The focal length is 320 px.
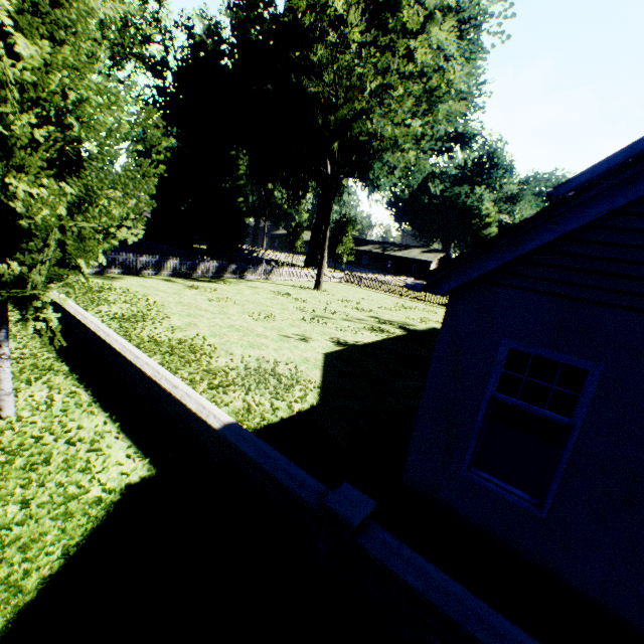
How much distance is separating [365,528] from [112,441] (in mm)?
4305

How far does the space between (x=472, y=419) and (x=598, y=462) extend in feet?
4.46

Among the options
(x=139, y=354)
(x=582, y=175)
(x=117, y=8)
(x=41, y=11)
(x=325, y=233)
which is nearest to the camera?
(x=41, y=11)

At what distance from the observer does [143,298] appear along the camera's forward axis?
14711 mm

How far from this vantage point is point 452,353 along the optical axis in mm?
4605

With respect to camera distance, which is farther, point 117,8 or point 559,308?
point 117,8

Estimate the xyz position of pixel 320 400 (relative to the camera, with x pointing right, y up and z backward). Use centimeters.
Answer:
(-4, -193, -785)

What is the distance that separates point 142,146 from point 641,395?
749 cm

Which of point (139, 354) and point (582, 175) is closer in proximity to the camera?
point (139, 354)

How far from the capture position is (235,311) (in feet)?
50.1

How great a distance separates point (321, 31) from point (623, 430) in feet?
109

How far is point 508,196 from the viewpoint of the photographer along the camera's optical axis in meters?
65.4

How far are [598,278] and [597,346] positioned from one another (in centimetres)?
76

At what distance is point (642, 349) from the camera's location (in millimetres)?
3393

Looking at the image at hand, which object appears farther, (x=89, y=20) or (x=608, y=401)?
(x=89, y=20)

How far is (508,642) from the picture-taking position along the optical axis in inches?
101

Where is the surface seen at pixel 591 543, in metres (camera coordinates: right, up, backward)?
(3.16, -2.60, -3.78)

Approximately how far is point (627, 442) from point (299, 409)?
526 centimetres

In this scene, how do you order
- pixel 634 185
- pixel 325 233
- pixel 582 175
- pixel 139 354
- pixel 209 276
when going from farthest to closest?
pixel 325 233, pixel 209 276, pixel 582 175, pixel 139 354, pixel 634 185

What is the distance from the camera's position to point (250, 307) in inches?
655

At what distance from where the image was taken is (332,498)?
350cm

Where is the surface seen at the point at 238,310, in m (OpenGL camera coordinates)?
(-4.02, 0.56, -15.59)

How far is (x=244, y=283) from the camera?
2441 cm
